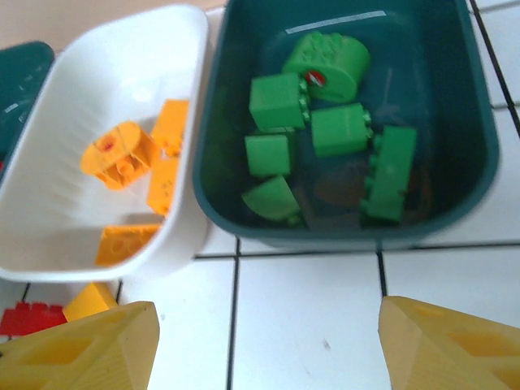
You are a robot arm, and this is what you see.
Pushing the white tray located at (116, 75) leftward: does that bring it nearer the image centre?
No.
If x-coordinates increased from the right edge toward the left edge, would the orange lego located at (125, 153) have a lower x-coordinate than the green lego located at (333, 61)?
No.
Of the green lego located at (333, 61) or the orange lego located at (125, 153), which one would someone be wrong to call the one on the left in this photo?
The green lego.
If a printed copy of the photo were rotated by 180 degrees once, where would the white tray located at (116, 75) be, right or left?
Right.
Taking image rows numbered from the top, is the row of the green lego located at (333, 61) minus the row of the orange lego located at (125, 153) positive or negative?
Negative.
